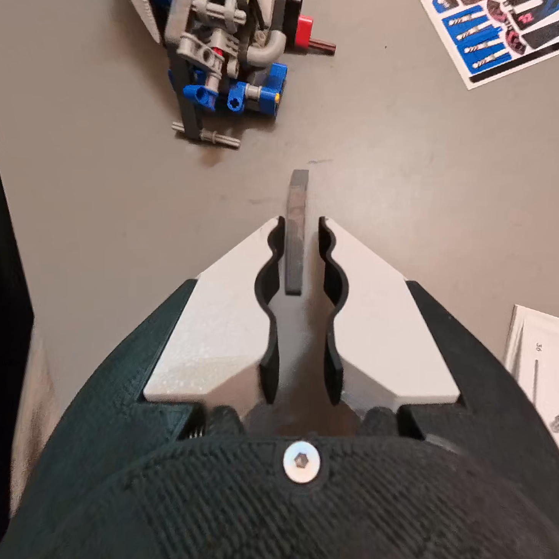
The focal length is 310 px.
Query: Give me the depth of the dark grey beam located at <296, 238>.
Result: 16.0 cm
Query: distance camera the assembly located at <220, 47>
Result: 13.0 cm
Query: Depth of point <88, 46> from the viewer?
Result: 19.0 cm
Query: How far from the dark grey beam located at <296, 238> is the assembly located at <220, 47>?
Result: 9.4 cm
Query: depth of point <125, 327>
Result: 17.6 cm
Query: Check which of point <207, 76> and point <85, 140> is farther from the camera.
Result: Point <85, 140>
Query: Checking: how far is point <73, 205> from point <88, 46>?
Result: 10.5 cm
